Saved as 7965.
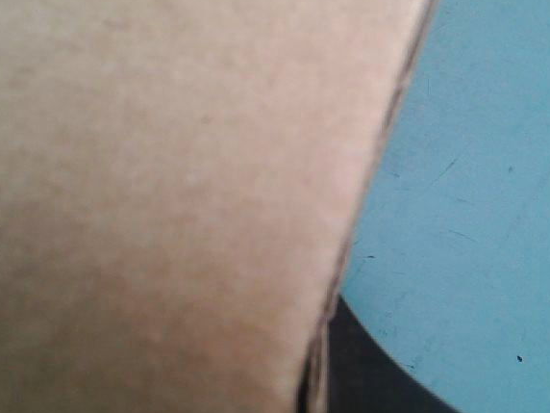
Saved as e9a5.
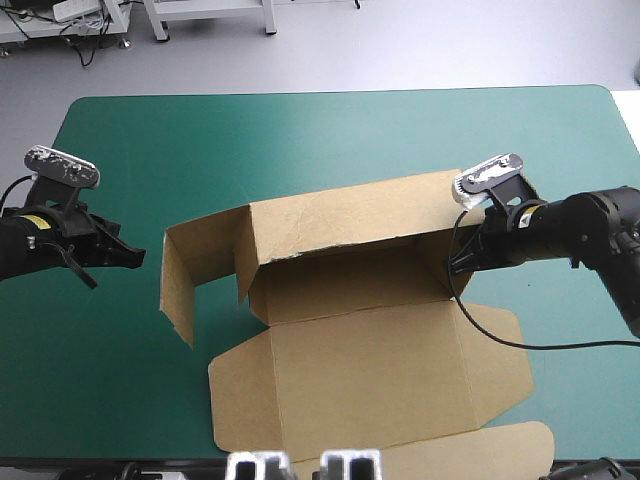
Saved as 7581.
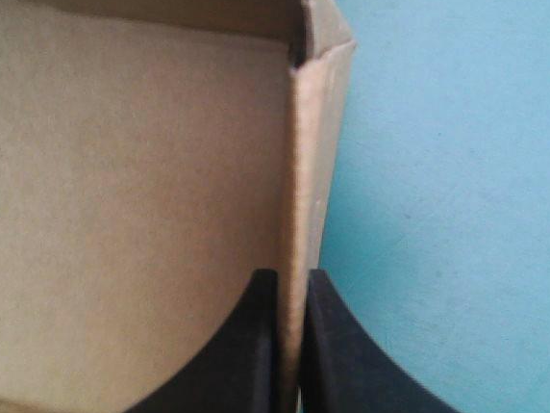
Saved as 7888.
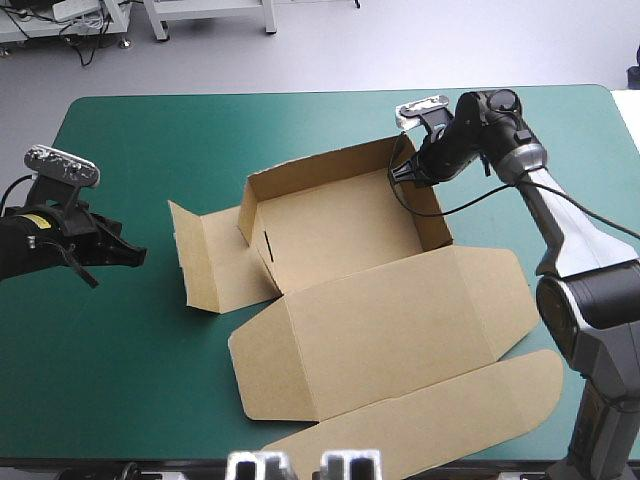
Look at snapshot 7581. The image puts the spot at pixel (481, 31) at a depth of 199 mm.
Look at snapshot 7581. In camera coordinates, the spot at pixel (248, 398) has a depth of 69 mm.
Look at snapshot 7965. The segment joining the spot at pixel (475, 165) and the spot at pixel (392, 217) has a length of 64 mm.
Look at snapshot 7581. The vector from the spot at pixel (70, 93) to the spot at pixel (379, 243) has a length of 144 mm.
